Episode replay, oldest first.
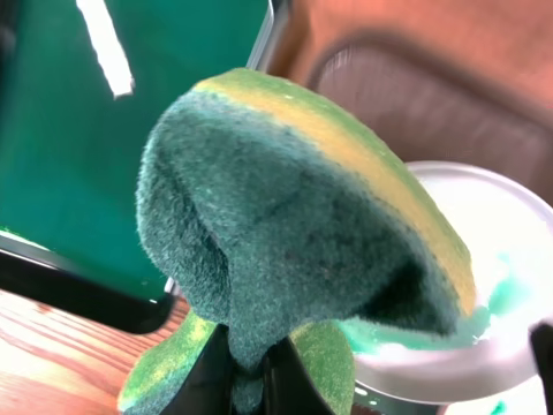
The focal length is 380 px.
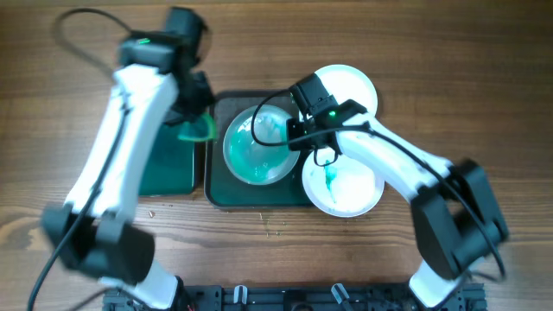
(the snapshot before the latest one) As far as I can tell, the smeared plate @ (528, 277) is 27 centimeters from the camera.
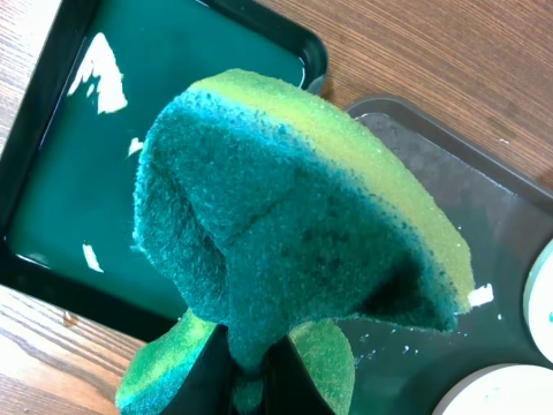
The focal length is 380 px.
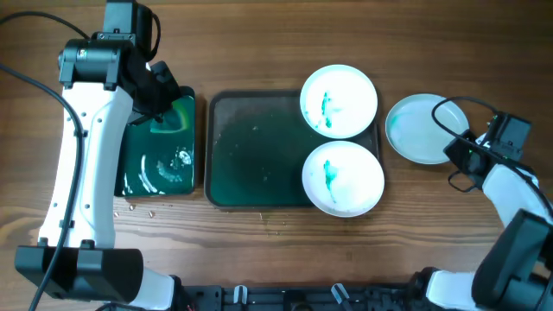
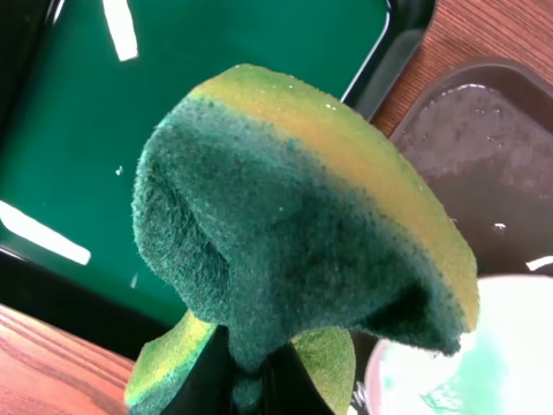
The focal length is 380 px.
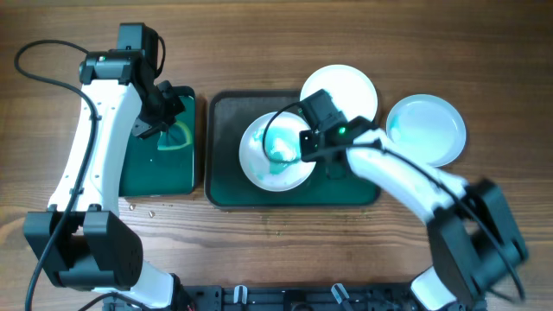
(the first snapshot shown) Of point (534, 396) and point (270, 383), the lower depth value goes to point (270, 383).
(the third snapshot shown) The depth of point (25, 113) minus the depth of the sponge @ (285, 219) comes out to 19 centimeters.
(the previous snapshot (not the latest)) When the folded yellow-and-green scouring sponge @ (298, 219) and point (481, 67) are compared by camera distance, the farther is point (481, 67).
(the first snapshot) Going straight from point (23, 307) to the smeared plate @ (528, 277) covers 39 centimeters.
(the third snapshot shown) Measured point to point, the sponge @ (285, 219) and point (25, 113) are 27 centimeters apart.
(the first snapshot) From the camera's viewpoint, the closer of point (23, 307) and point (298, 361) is point (298, 361).
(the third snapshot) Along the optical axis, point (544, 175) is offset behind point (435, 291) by 30 centimeters.
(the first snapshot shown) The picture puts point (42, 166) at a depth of 27 centimeters.
